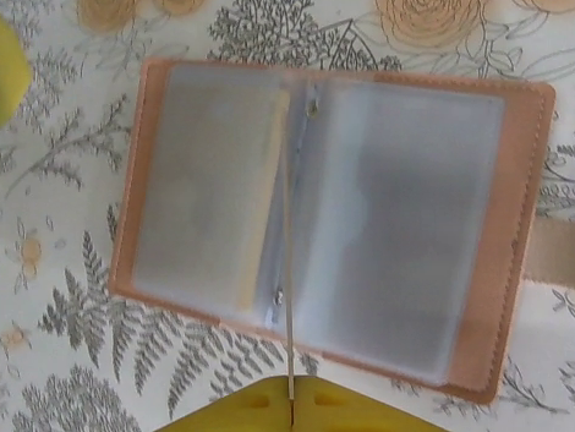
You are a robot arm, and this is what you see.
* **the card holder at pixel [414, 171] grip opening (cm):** 10
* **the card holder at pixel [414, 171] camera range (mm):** 168
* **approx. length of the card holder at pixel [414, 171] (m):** 0.16
